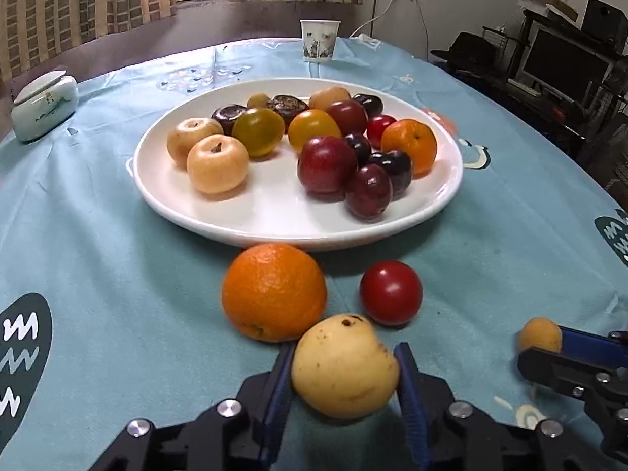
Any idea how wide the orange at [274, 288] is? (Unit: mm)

My estimate is 43 mm.

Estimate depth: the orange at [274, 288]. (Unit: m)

Looks like 0.120 m.

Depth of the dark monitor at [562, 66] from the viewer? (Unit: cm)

91.0 cm or so.

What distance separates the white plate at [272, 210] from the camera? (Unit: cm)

It's roughly 19.3 cm from the lens.

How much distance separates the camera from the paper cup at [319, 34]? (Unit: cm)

Depth: 42.5 cm.

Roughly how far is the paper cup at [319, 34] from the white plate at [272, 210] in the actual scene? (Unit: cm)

roughly 43.5 cm

